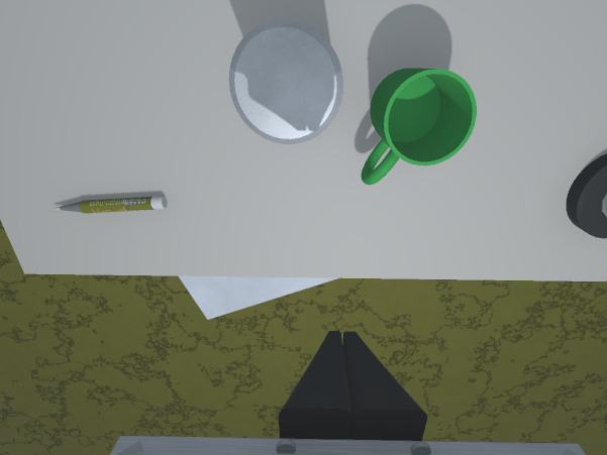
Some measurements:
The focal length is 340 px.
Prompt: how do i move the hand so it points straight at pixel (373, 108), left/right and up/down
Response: Right: 36 mm; up: 64 mm.

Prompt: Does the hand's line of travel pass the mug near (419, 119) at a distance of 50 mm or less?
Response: No.

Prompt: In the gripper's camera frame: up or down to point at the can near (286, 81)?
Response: Up.

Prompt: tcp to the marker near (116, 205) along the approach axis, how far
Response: Roughly 218 mm.

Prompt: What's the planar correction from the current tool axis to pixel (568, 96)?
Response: Right: 215 mm; up: 73 mm.

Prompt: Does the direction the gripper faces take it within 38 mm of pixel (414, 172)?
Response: No.

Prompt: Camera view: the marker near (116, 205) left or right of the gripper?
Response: Left.

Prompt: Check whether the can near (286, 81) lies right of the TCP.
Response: No.

